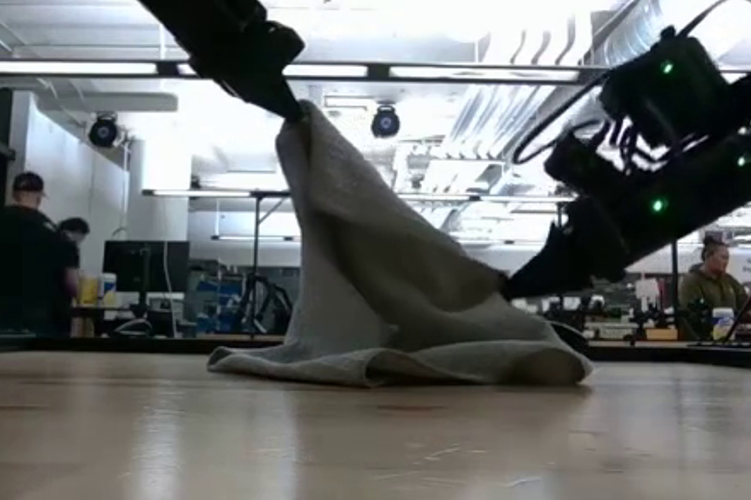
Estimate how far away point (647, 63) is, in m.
0.403
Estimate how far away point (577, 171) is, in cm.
41.6
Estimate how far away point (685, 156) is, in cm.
40.3
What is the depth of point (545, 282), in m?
0.441
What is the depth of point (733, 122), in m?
0.395
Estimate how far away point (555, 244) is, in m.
0.432
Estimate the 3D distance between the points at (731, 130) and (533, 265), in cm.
16.3
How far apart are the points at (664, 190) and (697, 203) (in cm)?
2.3
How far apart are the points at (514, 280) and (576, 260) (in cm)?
5.6
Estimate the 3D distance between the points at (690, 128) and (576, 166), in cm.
8.4
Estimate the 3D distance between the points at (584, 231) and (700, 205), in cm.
10.5
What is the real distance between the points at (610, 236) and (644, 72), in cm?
14.2
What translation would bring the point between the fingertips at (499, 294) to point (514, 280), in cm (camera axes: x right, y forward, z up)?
0.9, -1.4, 1.2
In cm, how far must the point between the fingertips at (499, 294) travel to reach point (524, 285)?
2.6
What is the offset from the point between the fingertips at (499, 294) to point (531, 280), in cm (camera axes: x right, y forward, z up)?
2.0, -2.3, 1.2
